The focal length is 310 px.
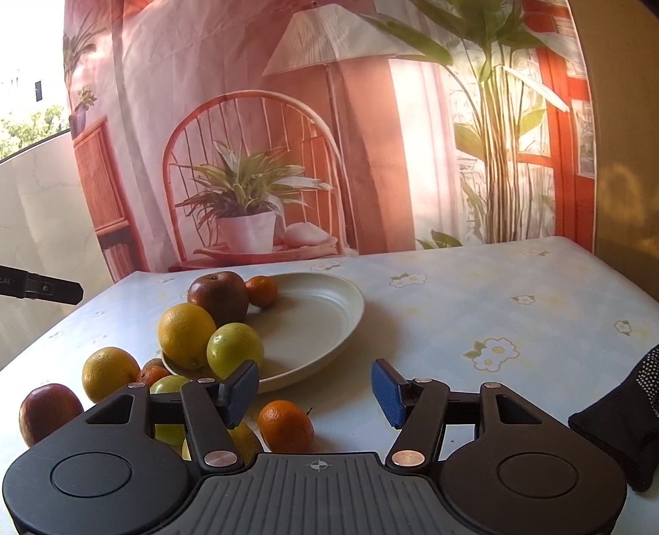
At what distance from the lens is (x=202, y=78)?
1.719 ft

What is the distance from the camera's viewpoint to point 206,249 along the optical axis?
0.689 meters

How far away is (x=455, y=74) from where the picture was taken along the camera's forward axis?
0.446 metres

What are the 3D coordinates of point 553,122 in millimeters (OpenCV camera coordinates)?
(404, -270, 427)

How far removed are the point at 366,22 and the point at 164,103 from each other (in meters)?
0.443

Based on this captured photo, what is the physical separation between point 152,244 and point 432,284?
26.42 inches

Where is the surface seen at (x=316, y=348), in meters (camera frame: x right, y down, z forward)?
(-0.011, 0.069, 0.267)

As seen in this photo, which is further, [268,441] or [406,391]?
[268,441]

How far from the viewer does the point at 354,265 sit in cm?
45.1

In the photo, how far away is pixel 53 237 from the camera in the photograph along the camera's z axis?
2.557 feet

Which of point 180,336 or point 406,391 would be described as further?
point 180,336

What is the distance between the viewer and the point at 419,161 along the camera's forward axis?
20.71 inches

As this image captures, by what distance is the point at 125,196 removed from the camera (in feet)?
2.208

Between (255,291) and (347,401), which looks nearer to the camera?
(347,401)

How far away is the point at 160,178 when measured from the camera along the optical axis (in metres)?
0.638

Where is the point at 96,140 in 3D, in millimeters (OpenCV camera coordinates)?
(-599, -347, 620)

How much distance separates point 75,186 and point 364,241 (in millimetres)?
978

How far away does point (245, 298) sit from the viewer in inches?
12.67

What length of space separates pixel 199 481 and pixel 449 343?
0.238 m

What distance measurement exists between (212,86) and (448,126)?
1.470 ft

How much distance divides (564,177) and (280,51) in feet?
1.857

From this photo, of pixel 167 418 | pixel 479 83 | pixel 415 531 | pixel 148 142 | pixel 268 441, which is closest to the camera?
pixel 415 531

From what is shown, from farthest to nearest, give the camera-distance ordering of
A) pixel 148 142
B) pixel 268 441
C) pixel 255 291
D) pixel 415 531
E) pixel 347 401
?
pixel 148 142, pixel 255 291, pixel 347 401, pixel 268 441, pixel 415 531
